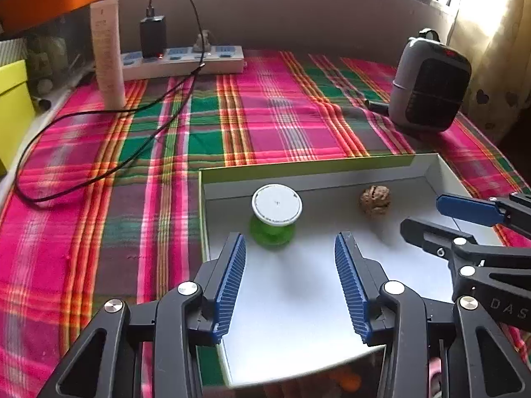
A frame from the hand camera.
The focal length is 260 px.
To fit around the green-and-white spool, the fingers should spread 2.9cm.
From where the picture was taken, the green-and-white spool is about 17.3cm away.
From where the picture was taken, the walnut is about 20.2cm away.
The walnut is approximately 2.6cm in width.
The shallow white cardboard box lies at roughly 14.6cm from the camera.
